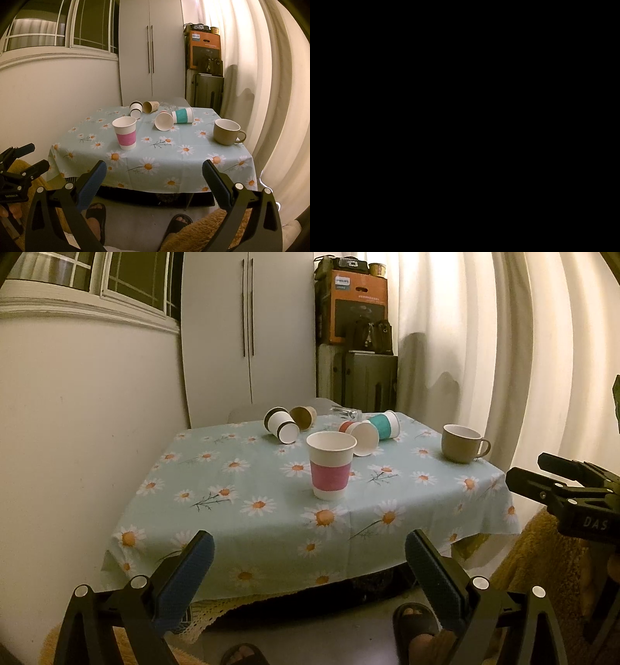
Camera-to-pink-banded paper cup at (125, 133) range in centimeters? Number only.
33.2
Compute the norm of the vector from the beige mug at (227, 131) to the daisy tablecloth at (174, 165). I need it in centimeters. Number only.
20.0
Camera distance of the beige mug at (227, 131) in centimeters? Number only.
32.8
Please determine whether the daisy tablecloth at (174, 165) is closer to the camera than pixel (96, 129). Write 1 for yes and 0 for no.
1
